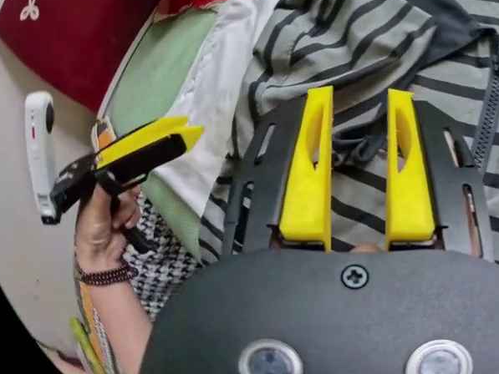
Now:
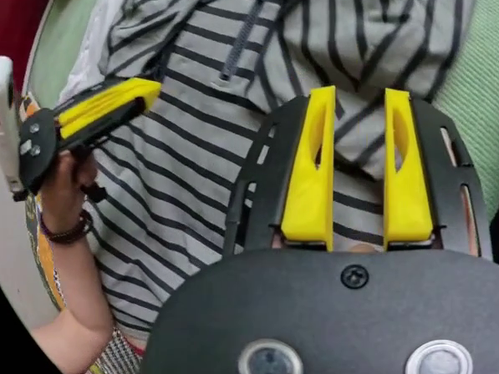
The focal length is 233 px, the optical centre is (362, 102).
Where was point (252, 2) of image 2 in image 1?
[486, 67]
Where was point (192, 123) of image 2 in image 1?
hidden
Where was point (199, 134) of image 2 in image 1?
hidden
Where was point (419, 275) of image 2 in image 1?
on the gripper
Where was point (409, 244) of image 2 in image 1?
on the gripper
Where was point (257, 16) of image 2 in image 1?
out of view
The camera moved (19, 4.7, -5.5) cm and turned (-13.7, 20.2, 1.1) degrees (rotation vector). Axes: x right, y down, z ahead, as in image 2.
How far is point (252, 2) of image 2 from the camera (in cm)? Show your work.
In image 1: (486, 67)
Lens distortion: too large to triangulate
Estimated depth ≈ 27.7 cm
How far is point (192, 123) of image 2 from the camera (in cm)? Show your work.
In image 1: hidden, so can't triangulate
Estimated depth ≈ 25.1 cm
